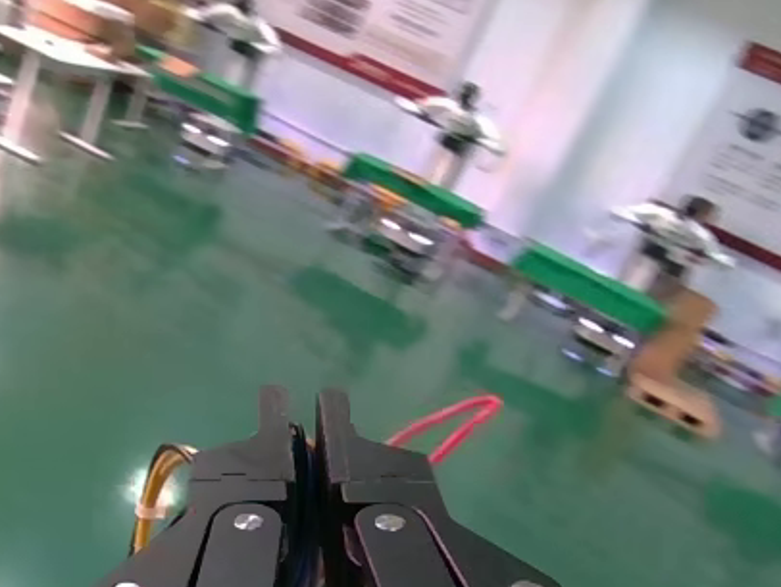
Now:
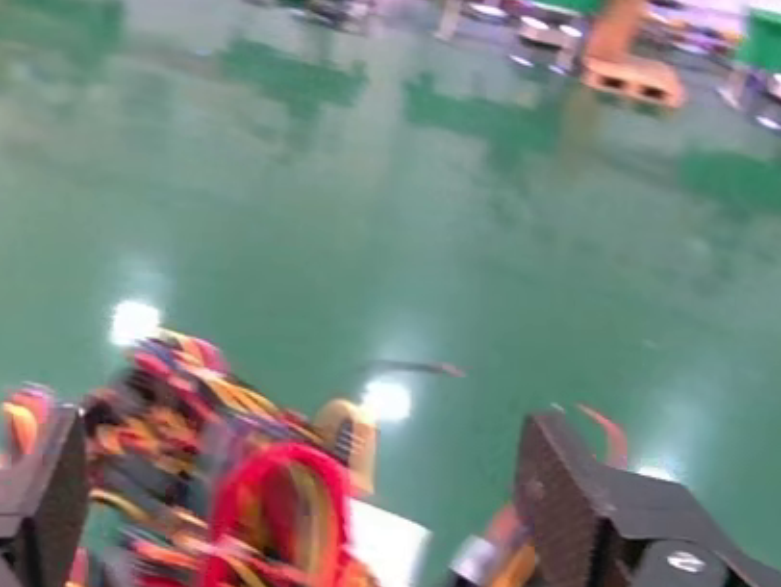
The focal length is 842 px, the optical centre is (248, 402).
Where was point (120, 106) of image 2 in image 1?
[195, 308]
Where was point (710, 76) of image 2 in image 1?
[749, 413]
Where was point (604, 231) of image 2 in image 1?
[619, 546]
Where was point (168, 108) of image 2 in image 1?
[238, 320]
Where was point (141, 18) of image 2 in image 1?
[234, 226]
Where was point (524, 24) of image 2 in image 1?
[580, 323]
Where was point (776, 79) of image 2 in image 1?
out of view
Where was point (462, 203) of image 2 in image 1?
[488, 482]
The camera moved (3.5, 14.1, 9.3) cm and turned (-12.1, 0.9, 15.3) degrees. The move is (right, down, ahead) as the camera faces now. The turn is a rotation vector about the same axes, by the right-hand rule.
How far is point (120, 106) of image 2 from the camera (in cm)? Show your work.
In image 1: (195, 308)
Lens distortion: small
Corrected for the turn = (195, 308) rotated by (12.1, -0.9, -15.3) degrees = (131, 143)
Parallax in y = 143 − 106 = 37 px
Pixels from centre = 143 − 402 = -259 px
Depth = (focal length × move down − pixels from centre × move ahead) ÷ parallax = (842 × 14.1 − (-259) × 9.3) ÷ 37 = (11872.2 − (-2408.7)) ÷ 37 = 14280.9 ÷ 37 = 386.0 cm
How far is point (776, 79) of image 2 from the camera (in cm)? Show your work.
In image 1: out of view, so can't triangulate
Estimated depth ≈ 539.7 cm
